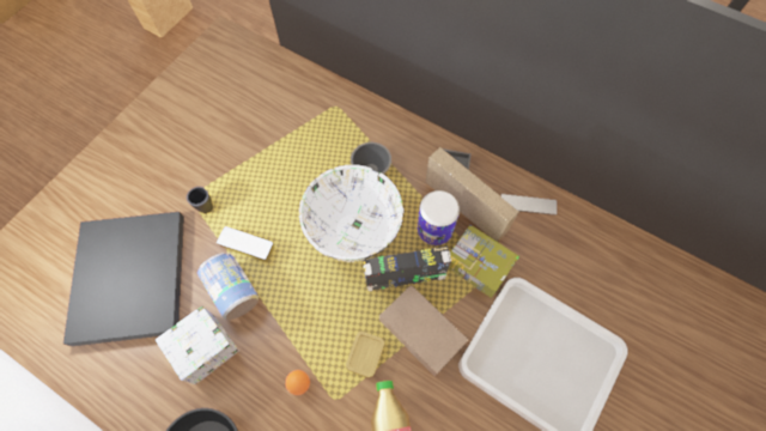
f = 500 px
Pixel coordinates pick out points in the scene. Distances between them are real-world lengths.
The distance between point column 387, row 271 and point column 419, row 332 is 12.9cm.
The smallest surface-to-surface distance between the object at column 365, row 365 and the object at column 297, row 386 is 7.0cm.
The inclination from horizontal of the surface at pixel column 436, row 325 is 0 deg.
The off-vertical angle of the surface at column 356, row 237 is 89 deg.
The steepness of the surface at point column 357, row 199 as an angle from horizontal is 47 deg.
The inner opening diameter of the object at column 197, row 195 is 3.9cm.
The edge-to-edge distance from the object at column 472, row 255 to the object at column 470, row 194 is 1.8cm.
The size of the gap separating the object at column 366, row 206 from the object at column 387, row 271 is 0.7cm.
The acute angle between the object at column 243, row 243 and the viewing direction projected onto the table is 71 deg.
